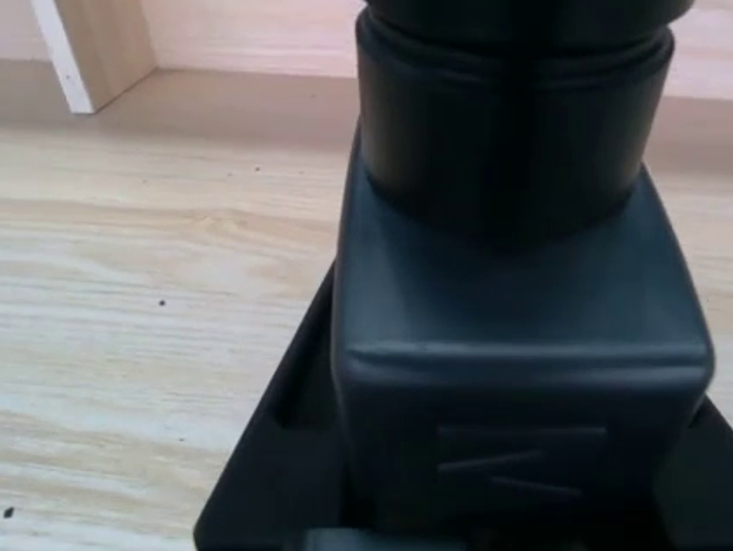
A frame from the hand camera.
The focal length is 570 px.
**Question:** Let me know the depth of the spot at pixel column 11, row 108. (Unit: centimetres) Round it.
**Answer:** Roughly 44 cm

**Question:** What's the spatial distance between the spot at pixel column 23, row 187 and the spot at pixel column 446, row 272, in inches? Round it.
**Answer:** Roughly 14 in

